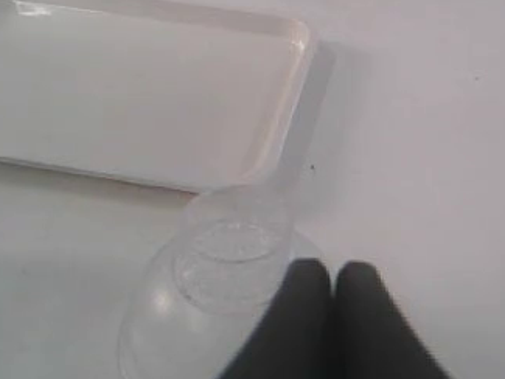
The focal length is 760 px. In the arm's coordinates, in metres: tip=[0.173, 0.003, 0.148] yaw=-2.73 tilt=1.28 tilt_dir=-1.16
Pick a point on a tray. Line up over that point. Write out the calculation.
Tray: at (134, 90)
Spot straight below the gripper: below the image
Error right in the image ≈ -0.108 m
Error up in the image ≈ 0.307 m
Image right, in the arm's axes = (cos(yaw), sin(yaw)) = (cos(-2.73), sin(-2.73)) = (-0.916, -0.400)
Image up, in the arm's axes = (-sin(yaw), cos(yaw)) = (0.400, -0.916)
Move = error right · image right + error up · image up = -0.108 · (-0.916, -0.400) + 0.307 · (0.400, -0.916) = (0.222, -0.238) m
New position = tip + move = (0.173, 0.003) + (0.222, -0.238) = (0.395, -0.235) m
Length of the move = √(0.222² + (-0.238)²) = 0.325 m
Already lined up (within 0.02 m)? 0.325 ≥ 0.02, so no
